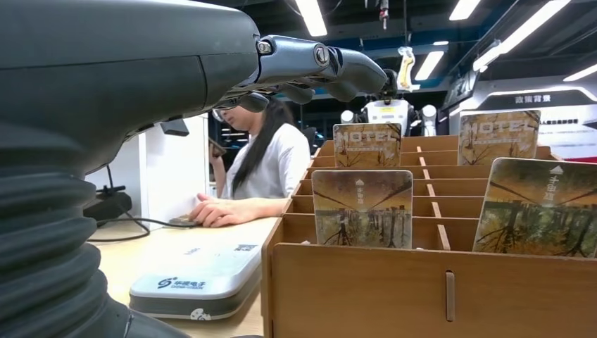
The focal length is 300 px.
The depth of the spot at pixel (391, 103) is 2.05 metres.
